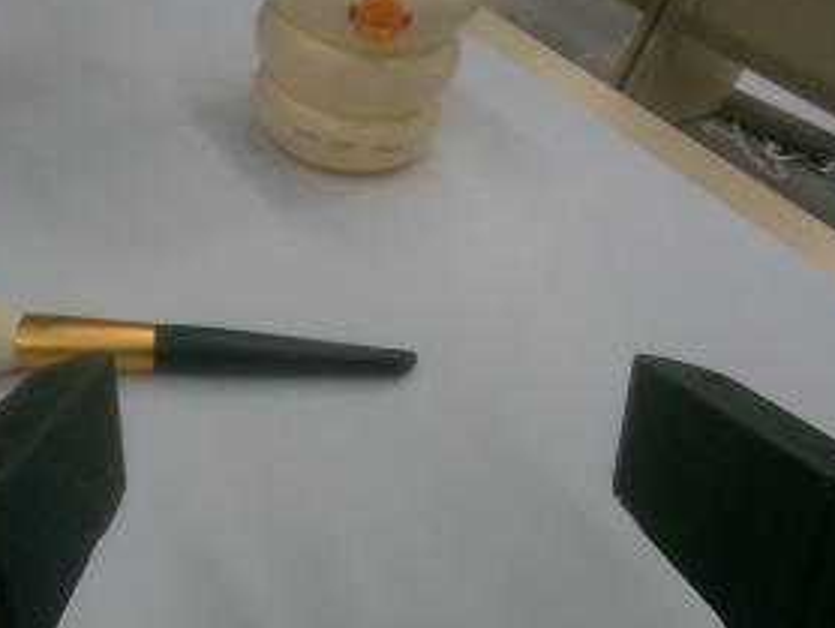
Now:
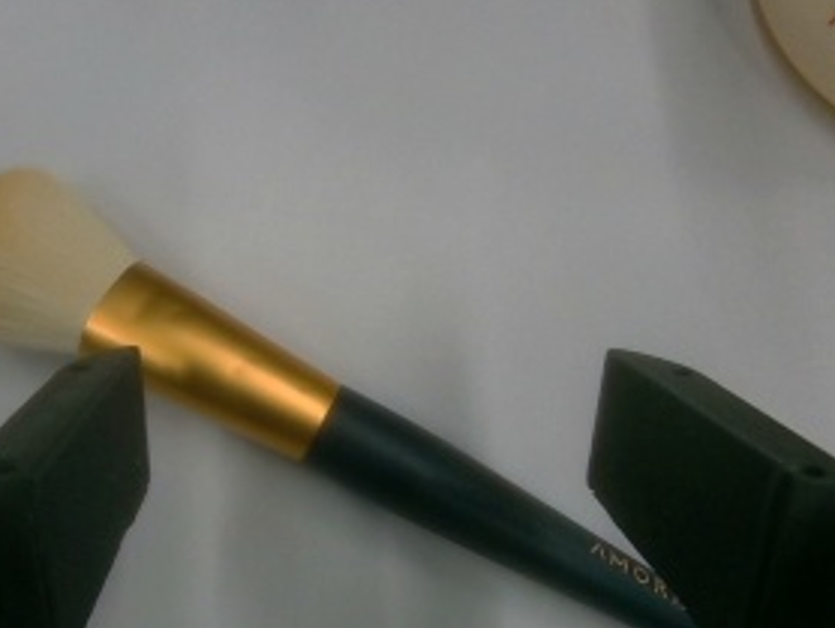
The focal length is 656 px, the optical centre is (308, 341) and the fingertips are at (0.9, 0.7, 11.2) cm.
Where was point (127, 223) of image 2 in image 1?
[9, 302]
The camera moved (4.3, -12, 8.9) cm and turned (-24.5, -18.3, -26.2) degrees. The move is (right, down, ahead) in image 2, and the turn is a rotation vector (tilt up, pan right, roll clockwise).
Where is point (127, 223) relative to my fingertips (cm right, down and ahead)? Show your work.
Same point in image 1: (9, 302)
Lens distortion: small
With the camera's turn undone = (9, 302) rotated by (24.5, 18.3, 26.2) degrees = (323, -79)
Shift in y = -79 - 223 = -302 px
Pixels from centre = -79 - 341 = -420 px
Depth = (focal length * move down - pixels from centre * move ahead) / shift = (656 * (-12) - (-420) * 8.9) / (-302) = (-7872 - (-3738)) / (-302) = -4134 / (-302) = 13.7 cm
Right of the camera = (x - centre x) * depth / focal length = (127 - 308) * 13.7 / 656 = -3.8 cm
Down from the camera = (y - centre y) * depth / focal length = (223 - 341) * 13.7 / 656 = -2.5 cm
From the fingertips = (right, down, depth) - fingertips = (-3.8, -2.5, 13.7) - (0.9, 0.7, 11.2) = (-4.7, -3.2, 2.5) cm
Is that point where the fingertips would close? no
